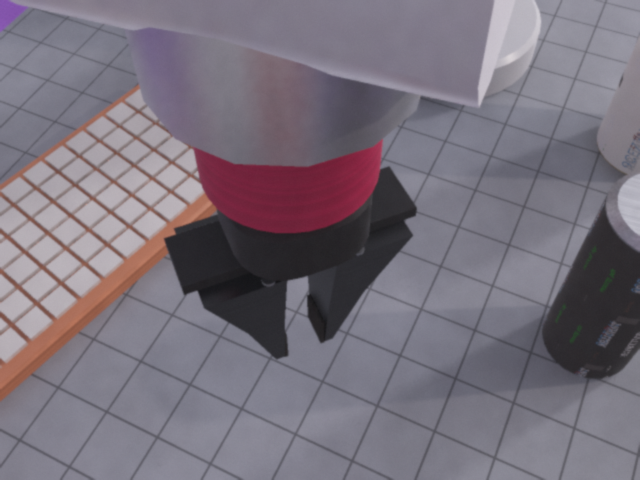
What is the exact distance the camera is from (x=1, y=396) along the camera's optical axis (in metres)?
0.411

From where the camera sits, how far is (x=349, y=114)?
167mm

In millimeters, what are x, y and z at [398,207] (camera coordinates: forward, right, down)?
(261, 29, -12)

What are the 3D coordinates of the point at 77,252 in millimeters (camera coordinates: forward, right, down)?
(454, -158, 8)

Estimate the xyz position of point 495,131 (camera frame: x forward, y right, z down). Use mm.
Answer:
(529, 133, -82)

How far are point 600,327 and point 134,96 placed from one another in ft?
1.216

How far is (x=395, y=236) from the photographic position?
0.261 m

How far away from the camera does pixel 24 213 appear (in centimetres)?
47.7

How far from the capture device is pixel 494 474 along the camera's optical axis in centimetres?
38.3

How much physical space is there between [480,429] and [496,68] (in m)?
0.271

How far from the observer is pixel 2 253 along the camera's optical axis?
1.494 feet

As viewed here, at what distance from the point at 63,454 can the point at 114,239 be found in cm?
14.0

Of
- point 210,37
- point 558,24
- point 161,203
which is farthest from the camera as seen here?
point 558,24

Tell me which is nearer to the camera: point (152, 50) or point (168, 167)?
point (152, 50)

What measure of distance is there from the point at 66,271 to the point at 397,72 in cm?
36.5

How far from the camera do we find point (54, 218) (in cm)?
47.1

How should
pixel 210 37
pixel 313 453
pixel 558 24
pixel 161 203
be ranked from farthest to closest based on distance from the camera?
1. pixel 558 24
2. pixel 161 203
3. pixel 313 453
4. pixel 210 37

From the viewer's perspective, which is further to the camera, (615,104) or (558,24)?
(558,24)

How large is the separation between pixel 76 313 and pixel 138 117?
166 millimetres

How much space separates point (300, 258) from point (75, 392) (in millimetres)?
250

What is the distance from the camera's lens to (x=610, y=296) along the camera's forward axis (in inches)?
13.48

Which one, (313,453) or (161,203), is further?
(161,203)

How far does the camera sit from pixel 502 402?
0.407m
